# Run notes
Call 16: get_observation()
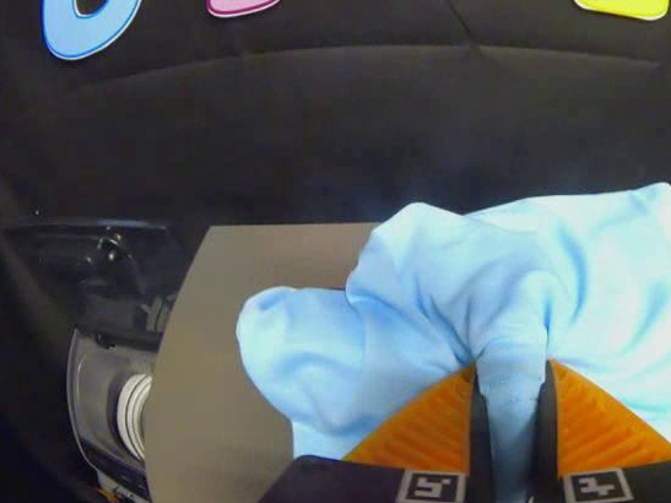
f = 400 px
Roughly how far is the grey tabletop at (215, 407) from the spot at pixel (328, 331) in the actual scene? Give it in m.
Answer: 0.099
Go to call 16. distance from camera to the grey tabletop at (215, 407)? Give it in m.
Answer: 0.200
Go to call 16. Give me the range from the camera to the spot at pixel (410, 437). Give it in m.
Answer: 0.096
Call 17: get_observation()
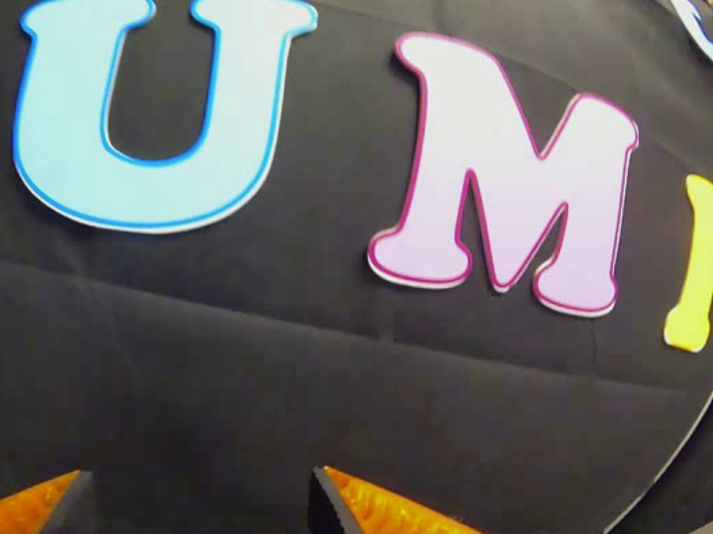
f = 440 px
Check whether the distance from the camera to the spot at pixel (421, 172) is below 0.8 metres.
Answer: Yes.
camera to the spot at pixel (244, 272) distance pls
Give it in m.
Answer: 0.422
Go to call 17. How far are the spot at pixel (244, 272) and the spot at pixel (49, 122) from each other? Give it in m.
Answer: 0.281
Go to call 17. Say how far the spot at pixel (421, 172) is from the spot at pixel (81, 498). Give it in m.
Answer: 0.422
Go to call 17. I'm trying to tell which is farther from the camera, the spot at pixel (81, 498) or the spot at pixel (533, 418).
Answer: spot at pixel (533, 418)
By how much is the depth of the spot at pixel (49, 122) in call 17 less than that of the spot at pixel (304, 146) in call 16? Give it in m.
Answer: 0.257
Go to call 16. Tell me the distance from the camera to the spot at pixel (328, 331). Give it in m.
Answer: 0.164
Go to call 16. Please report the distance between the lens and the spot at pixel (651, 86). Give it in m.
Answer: 0.421
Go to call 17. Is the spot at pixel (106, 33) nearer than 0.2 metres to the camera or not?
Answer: No.
